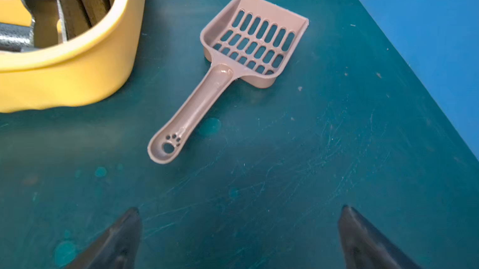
From the jaws, how far left or right is the yellow storage box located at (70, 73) in centimetres? -> left: 10.8 cm
Find the gripper displacement, left-right and up-down in the camera view, that aligns it with the speckled grey shaft located at (3, 38). (in centimetres) -> left: 18.4 cm / up: 5.9 cm
how far sideways is the grey slotted scoop from the tool tip
(in centimetres) -> right: 1.7 cm
To get the grey slotted scoop straight ahead of the gripper, up or down in its camera view? -> up
